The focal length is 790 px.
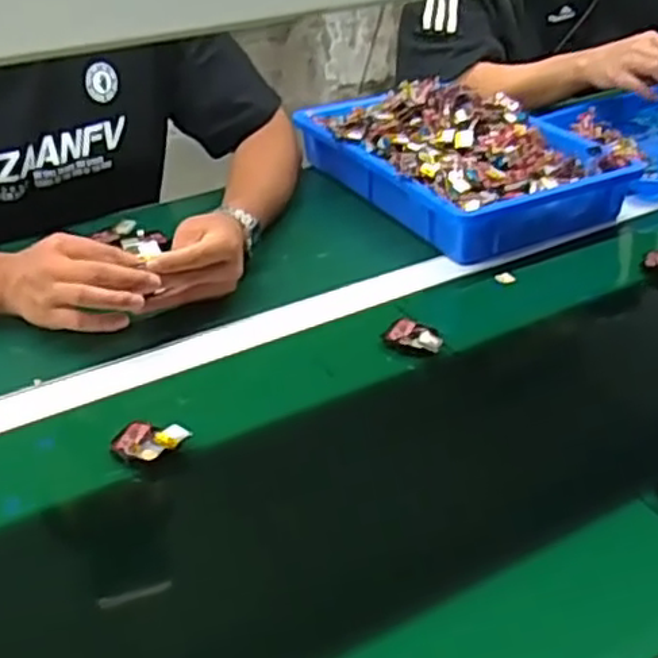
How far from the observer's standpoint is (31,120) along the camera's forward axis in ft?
2.72

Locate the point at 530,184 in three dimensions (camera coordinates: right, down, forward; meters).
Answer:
(0.207, -0.147, 0.828)

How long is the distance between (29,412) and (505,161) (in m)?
0.58

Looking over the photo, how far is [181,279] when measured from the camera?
70.5 centimetres

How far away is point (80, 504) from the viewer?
1.00 meters

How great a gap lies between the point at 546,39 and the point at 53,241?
0.97m

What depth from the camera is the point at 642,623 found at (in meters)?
0.45

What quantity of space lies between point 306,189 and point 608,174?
0.36 metres

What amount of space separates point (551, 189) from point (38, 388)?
1.758 ft

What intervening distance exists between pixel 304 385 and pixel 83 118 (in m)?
0.41

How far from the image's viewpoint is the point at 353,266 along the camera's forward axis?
2.686ft

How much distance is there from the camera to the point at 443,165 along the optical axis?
0.87 m

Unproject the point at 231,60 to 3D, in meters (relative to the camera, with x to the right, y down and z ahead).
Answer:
(-0.113, -0.310, 0.947)

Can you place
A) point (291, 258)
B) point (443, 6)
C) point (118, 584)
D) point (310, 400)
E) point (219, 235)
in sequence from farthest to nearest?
point (443, 6), point (118, 584), point (291, 258), point (219, 235), point (310, 400)

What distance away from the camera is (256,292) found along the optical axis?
78.2 cm

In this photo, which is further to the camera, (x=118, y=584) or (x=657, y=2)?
(x=657, y=2)

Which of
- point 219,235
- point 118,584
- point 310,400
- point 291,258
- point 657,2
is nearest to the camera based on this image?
point 310,400

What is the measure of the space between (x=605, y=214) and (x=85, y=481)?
60.4 cm

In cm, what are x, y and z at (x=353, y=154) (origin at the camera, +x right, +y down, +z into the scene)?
(2.8, -19.6, 91.6)

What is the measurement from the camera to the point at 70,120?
0.85 meters

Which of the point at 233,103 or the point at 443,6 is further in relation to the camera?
the point at 443,6

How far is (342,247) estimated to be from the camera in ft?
2.77
